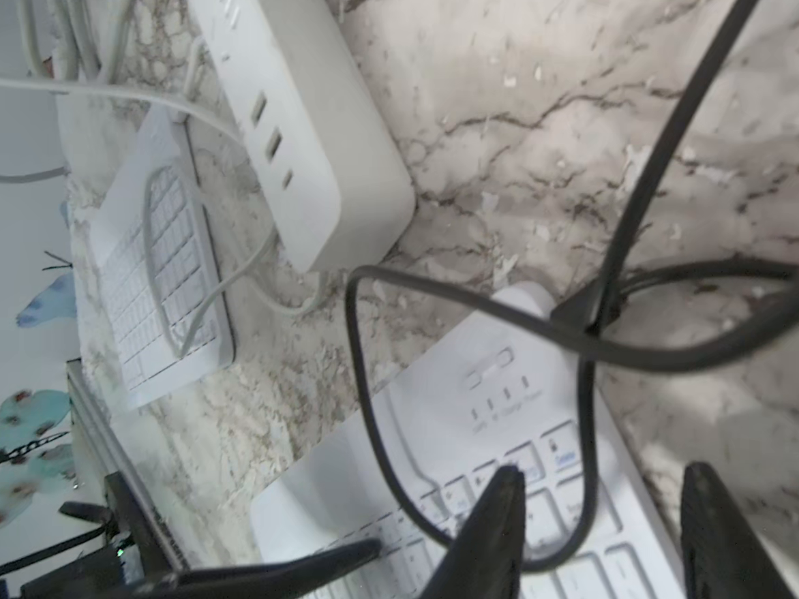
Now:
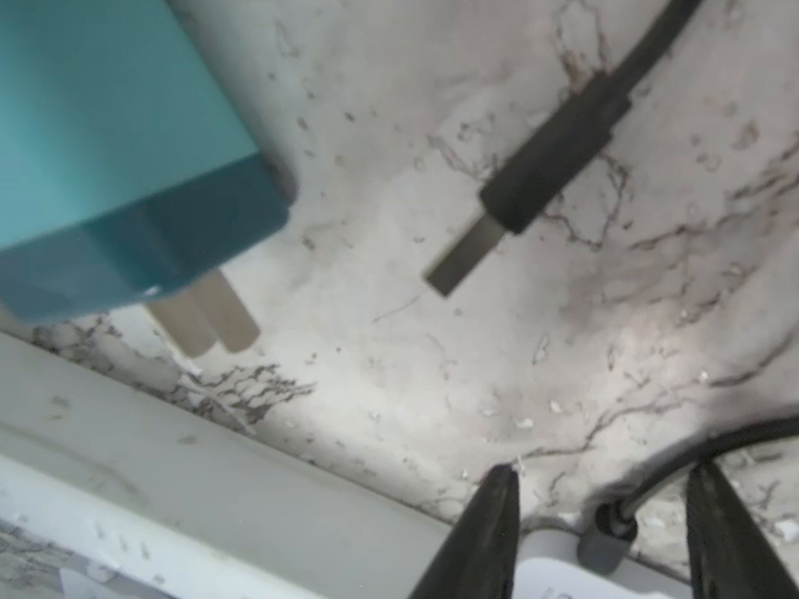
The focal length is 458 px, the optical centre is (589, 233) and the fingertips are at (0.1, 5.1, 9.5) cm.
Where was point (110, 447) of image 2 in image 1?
out of view
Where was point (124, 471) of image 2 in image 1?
out of view
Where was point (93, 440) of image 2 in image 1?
out of view
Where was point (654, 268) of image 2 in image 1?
out of view
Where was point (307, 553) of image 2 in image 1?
[317, 89]
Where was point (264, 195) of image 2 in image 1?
out of view
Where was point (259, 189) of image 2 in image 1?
out of view
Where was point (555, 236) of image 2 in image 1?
out of view
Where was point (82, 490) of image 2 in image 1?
out of view
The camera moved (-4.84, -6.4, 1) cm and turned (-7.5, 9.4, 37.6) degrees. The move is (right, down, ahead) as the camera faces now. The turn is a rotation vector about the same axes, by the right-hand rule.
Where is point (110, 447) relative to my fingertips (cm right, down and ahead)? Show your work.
Match in image 1: out of view, so can't triangulate
Depth by eye ≈ 11.8 cm
Right of the camera ≈ -12.4 cm
Down from the camera ≈ 5.2 cm
From the fingertips = (right, down, depth) - fingertips = (-12.4, 5.2, 11.8) - (0.1, 5.1, 9.5) = (-12.5, 0.1, 2.3) cm
Between the fingers? no
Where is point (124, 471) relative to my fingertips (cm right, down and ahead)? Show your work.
Match in image 1: out of view, so can't triangulate
Depth by eye ≈ 11.5 cm
Right of the camera ≈ -11.7 cm
Down from the camera ≈ 5.6 cm
From the fingertips = (right, down, depth) - fingertips = (-11.7, 5.6, 11.5) - (0.1, 5.1, 9.5) = (-11.8, 0.5, 2.0) cm
Between the fingers? no
